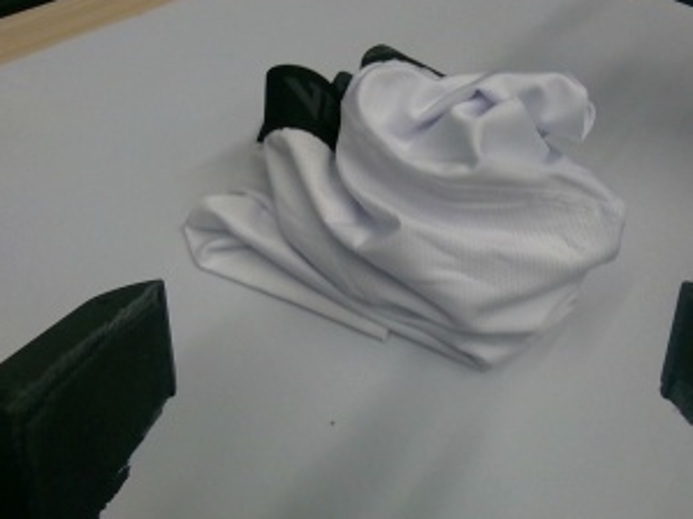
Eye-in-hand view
[request] Tell me the distance from the camera to the garment at (439, 218). (Unit: inches)
[reply] Approximately 8.4 inches.
[request] I need the actual distance from the garment at (439, 218) to the point at (26, 279), not the on-screen one. (Unit: inches)
[reply] Approximately 7.8 inches.
[request] Estimate the real-world distance between the point at (633, 455) and the point at (332, 485). (Unit: inches)
[reply] Approximately 5.2 inches.
[request] Along the viewing direction, how far away is the point at (332, 485), in inches?
[reply] Approximately 7.8 inches.
[request] What's the camera's distance to the point at (633, 455), in inches?
[reply] Approximately 8.3 inches.
[request] From this vantage point, how far off is the point at (293, 288), in inches?
[reply] Approximately 9.9 inches.
